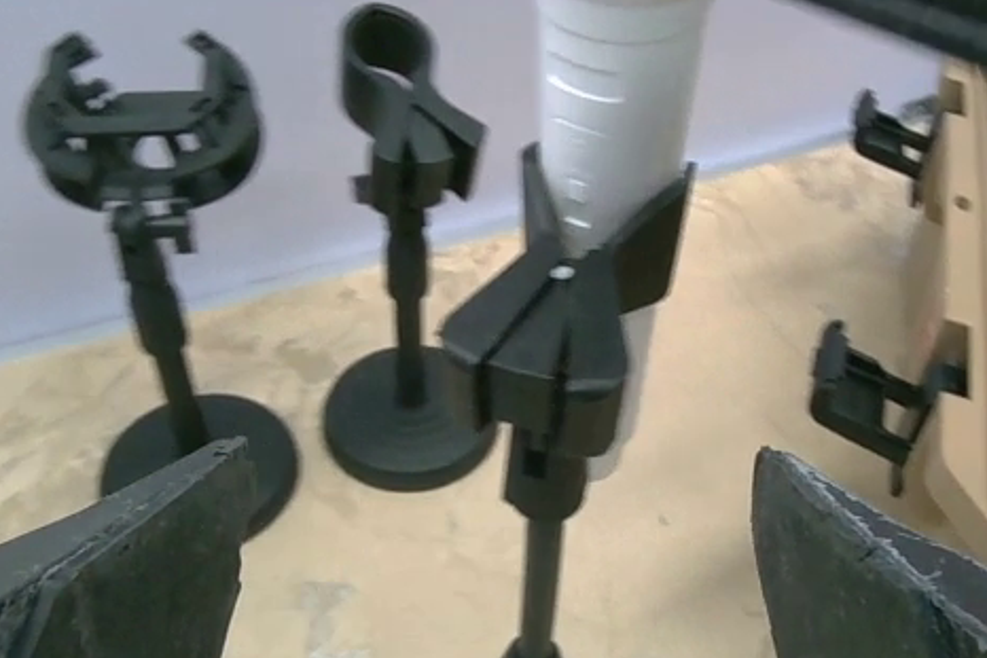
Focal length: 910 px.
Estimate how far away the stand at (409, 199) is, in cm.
50.3
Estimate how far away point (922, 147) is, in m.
0.608
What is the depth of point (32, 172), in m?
0.548
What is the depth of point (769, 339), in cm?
65.3
